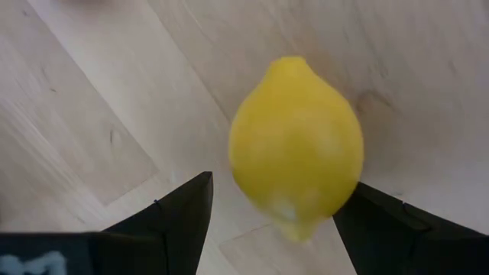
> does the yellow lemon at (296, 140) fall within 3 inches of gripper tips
yep
